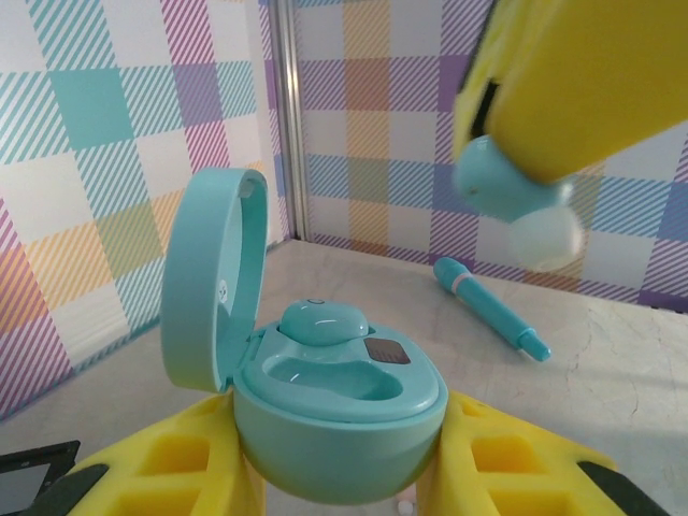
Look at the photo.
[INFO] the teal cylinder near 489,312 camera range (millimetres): 563
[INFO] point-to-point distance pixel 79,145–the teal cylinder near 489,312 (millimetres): 561
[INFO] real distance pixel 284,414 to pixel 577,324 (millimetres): 614
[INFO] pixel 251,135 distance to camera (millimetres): 781
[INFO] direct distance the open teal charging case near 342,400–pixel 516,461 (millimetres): 30
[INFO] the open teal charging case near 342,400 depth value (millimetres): 63
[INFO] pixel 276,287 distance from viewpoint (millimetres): 699
